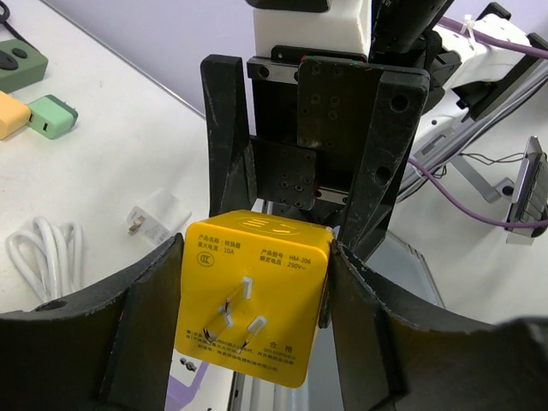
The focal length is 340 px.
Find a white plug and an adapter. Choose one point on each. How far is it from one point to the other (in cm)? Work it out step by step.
White plug: pixel (157, 218), depth ≈ 38.3 cm
Adapter: pixel (52, 119), depth ≈ 38.7 cm
Difference in the image plane ≈ 17.0 cm
Depth difference = 38.7 − 38.3 = 0.4 cm
Straight-line distance = √(difference in the image plane² + depth difference²) = √(17.0² + 0.4²) = 17.0 cm
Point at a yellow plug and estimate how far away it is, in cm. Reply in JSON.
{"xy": [255, 267], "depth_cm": 13.3}
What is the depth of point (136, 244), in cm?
38.0
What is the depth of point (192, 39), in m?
0.675
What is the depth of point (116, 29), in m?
0.673
